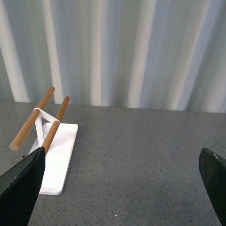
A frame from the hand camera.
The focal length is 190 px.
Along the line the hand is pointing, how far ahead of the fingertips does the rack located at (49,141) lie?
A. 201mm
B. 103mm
A. 201mm
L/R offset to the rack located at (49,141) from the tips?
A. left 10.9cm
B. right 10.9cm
A. left 10.9cm
